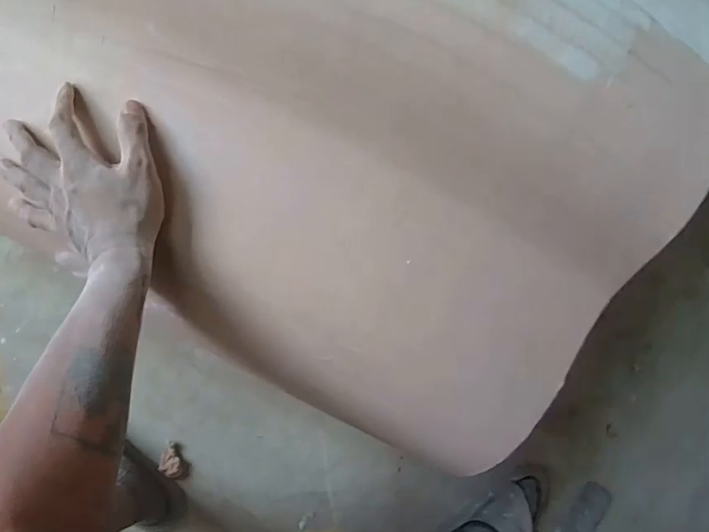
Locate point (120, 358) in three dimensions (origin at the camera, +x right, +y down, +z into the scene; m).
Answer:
(-0.154, 0.065, 0.312)

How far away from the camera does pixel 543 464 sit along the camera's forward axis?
2.813 ft

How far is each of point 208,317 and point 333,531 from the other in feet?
1.571

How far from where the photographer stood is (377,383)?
422 mm

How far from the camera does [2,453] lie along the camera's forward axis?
0.727 feet

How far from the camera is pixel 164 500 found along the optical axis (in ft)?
2.154

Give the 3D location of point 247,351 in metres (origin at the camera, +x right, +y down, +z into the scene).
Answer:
(-0.090, 0.074, 0.429)

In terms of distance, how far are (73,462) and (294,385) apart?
22.0 cm

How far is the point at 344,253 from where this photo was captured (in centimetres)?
38.9

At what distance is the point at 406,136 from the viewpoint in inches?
13.68

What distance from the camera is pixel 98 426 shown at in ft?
0.894

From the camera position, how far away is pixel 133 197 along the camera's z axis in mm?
345

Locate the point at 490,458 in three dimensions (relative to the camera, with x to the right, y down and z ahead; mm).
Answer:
(136, 176, 444)

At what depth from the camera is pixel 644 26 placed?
28.2 centimetres
